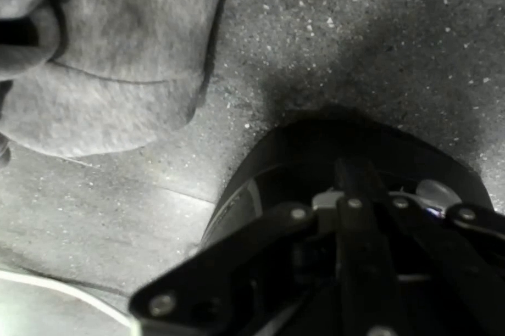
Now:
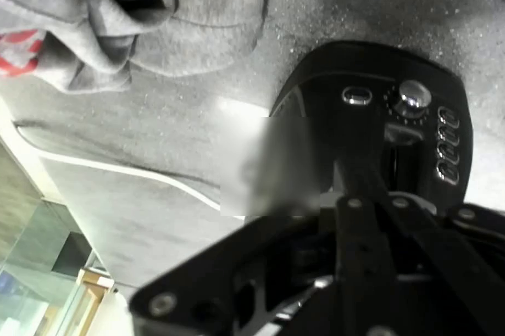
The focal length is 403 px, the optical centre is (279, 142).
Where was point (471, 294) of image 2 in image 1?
on the gripper
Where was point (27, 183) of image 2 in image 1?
out of view
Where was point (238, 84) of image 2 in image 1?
[171, 169]
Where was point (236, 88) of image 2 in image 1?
[167, 175]
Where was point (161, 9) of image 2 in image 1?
[31, 46]
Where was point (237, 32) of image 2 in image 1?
[161, 92]
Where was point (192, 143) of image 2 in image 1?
[107, 245]
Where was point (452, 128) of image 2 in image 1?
hidden
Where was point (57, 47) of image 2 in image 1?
out of view
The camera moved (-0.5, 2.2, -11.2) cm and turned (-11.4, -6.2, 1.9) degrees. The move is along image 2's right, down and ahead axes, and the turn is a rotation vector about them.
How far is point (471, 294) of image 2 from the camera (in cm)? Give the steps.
Match in image 1: it moves with the camera, so can't triangulate
Depth by eye ≈ 8.1 cm
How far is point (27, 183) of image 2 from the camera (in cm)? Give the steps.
Match in image 1: out of view, so can't triangulate
Depth by eye ≈ 326.2 cm
